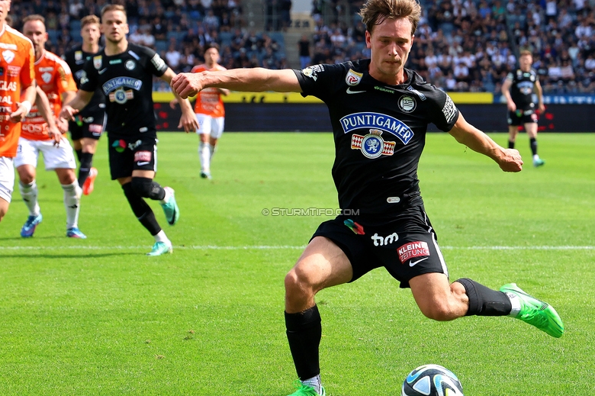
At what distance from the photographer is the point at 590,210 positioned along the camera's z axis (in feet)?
78.8

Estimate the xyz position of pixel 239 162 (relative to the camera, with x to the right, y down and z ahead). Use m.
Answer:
(-1.32, -0.80, 39.11)

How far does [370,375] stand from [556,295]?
437 cm

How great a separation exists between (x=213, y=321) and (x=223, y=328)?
39cm

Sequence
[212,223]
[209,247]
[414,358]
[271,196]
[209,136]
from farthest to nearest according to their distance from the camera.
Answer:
1. [209,136]
2. [271,196]
3. [212,223]
4. [209,247]
5. [414,358]

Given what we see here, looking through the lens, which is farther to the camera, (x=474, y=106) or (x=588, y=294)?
(x=474, y=106)

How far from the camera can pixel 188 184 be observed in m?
30.7

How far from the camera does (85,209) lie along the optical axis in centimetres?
2473

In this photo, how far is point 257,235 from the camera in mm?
19971

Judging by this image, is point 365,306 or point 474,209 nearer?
point 365,306

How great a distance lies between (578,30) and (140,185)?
60524 millimetres

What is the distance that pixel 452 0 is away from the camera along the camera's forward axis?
80020 millimetres

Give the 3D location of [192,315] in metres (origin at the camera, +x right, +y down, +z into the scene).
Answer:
(-0.77, 0.86, 12.45)

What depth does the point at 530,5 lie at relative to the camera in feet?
261

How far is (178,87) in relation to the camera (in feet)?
26.6

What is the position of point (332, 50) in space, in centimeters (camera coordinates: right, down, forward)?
(151, -625, 7242)

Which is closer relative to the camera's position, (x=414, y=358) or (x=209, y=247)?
(x=414, y=358)

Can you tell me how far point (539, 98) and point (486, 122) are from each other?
2275 cm

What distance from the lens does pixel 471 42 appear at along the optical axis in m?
74.4

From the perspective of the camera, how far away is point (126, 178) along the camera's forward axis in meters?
17.8

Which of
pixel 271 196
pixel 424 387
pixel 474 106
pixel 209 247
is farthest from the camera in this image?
pixel 474 106

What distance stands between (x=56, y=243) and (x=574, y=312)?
320 inches

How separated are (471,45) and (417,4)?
2580 inches
